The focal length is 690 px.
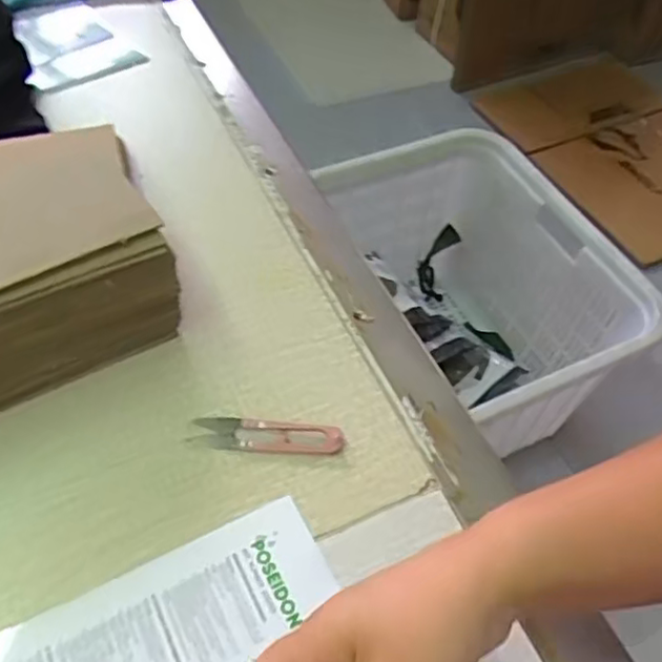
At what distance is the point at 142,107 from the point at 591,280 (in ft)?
3.374

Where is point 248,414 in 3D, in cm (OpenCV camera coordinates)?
(-5.7, 5.8, 47.9)

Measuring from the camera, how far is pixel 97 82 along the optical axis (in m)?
0.700

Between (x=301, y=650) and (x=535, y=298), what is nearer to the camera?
(x=301, y=650)

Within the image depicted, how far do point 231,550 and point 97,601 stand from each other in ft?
0.266

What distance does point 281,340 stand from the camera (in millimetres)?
524

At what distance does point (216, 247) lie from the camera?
1.886 ft

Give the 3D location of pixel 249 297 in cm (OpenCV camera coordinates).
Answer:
(-6.5, -2.6, 55.0)

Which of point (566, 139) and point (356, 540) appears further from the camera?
point (566, 139)

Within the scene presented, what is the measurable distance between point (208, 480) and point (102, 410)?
90 mm

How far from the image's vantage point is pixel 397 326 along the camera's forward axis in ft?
1.779

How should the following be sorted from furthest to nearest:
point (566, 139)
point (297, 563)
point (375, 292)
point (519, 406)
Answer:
1. point (566, 139)
2. point (519, 406)
3. point (375, 292)
4. point (297, 563)

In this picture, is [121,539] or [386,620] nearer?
[386,620]

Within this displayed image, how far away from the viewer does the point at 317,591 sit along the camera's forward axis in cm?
41.0

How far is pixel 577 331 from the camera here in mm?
1480

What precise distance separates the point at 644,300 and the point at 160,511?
109.8 cm

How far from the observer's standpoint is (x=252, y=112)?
27.33 inches

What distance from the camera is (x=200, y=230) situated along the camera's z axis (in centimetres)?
58.1

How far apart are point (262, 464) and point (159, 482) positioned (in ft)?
0.221

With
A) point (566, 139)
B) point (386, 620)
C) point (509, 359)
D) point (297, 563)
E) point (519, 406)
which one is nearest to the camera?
point (386, 620)

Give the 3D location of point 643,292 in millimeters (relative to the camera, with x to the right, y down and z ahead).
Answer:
(576, -71, 1275)

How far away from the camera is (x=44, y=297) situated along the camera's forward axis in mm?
430

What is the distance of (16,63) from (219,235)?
283 mm
